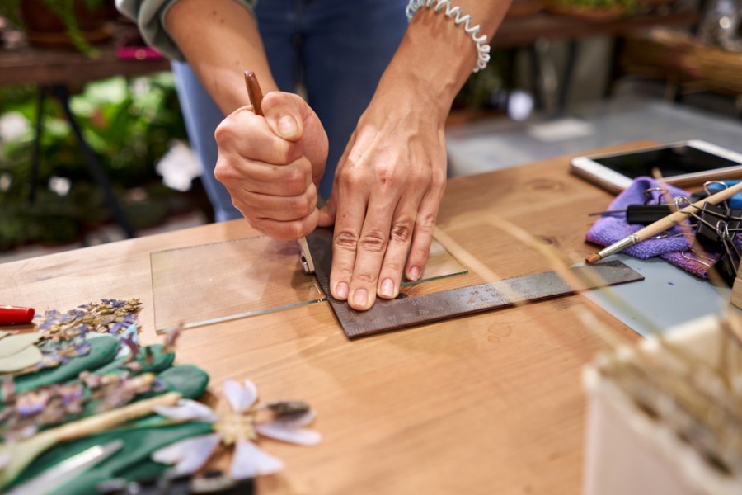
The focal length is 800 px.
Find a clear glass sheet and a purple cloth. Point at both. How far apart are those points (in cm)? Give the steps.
Clear glass sheet: at (244, 280), depth ≈ 63.4 cm
Purple cloth: at (648, 247), depth ≈ 64.3 cm
Difference across the image ≈ 32.6 cm
Depth difference = 64.3 - 63.4 = 0.9 cm
Distance = sqrt(difference across the image^2 + depth difference^2) = sqrt(32.6^2 + 0.9^2) = 32.6 cm
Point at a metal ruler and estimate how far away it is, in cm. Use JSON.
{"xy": [455, 298], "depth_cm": 60.2}
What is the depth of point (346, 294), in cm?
60.7
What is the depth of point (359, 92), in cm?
89.8
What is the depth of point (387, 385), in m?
0.520
